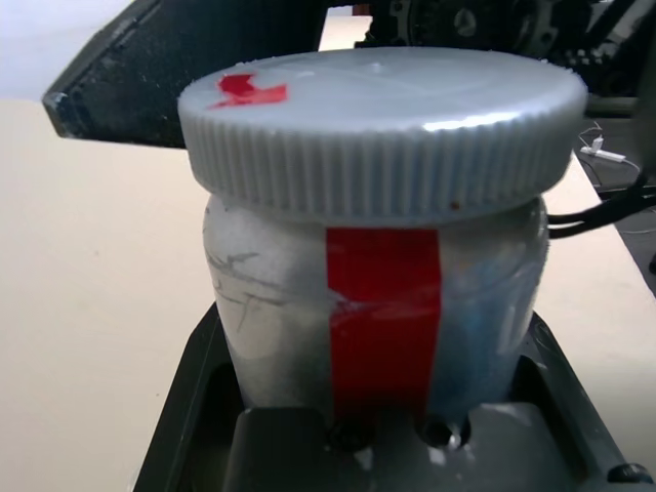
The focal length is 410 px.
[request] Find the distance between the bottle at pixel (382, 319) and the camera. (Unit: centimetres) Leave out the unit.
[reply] 6.0
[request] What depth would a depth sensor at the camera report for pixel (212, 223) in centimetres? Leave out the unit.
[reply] 6.8
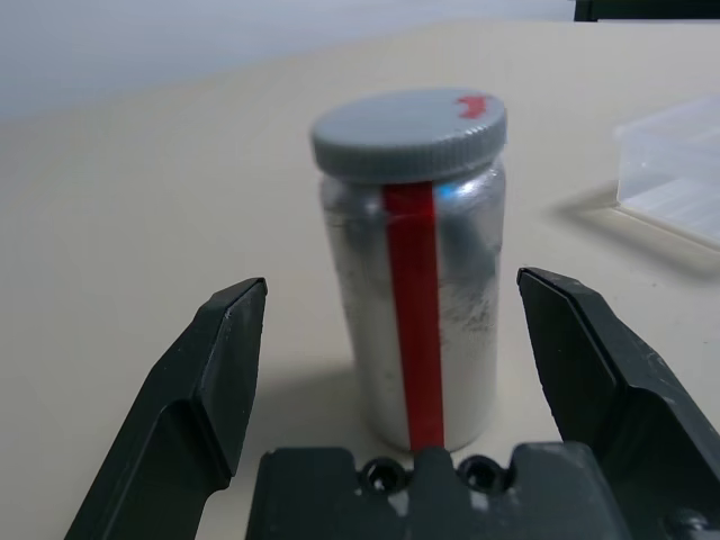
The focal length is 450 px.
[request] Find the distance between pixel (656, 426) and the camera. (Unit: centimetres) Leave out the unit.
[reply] 7.2
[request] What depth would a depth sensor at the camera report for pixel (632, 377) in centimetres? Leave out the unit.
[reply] 7.5
